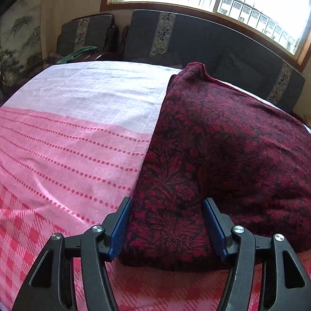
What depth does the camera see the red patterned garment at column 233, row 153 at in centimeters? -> 12.9 cm.
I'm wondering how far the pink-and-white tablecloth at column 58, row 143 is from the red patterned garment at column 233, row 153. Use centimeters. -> 20.4 cm.
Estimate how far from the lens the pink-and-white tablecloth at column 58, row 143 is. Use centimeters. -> 16.0 cm.
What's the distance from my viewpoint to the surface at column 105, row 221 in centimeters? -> 8.3 cm.
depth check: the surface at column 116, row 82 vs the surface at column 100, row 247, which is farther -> The surface at column 116, row 82.
